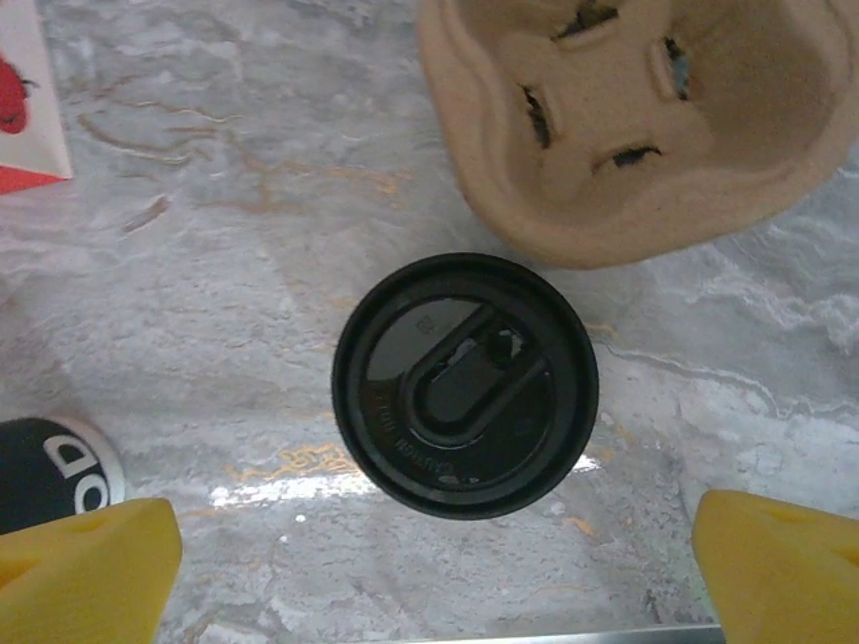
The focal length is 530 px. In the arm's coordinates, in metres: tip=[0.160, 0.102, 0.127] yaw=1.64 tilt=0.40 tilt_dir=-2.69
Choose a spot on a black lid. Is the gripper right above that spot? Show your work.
Black lid: at (466, 383)
Going straight down, the gripper lands at: (470, 420)
Error right in the image ≈ -0.001 m
Error up in the image ≈ 0.011 m
Image right, in the arm's axes = (cos(yaw), sin(yaw)) = (cos(1.64), sin(1.64)) = (-0.069, 0.998)
Image up, in the arm's axes = (-sin(yaw), cos(yaw)) = (-0.998, -0.069)
Move = error right · image right + error up · image up = -0.001 · (-0.069, 0.998) + 0.011 · (-0.998, -0.069) = (-0.011, -0.002) m
New position = tip + move = (0.160, 0.102) + (-0.011, -0.002) = (0.149, 0.100) m
Distance to move = √((-0.011)² + (-0.002)²) = 0.011 m
Lined up (within 0.02 m)? 0.011 < 0.02, so yes
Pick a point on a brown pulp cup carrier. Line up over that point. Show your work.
Brown pulp cup carrier: at (619, 133)
Going straight down, the gripper lands at: (470, 420)
Error right in the image ≈ 0.049 m
Error up in the image ≈ 0.091 m
Image right, in the arm's axes = (cos(yaw), sin(yaw)) = (cos(1.64), sin(1.64)) = (-0.069, 0.998)
Image up, in the arm's axes = (-sin(yaw), cos(yaw)) = (-0.998, -0.069)
Move = error right · image right + error up · image up = 0.049 · (-0.069, 0.998) + 0.091 · (-0.998, -0.069) = (-0.094, 0.043) m
New position = tip + move = (0.160, 0.102) + (-0.094, 0.043) = (0.066, 0.145) m
Distance to move = √((-0.094)² + 0.043²) = 0.103 m
Already lined up (within 0.02 m)? 0.103 ≥ 0.02, so no
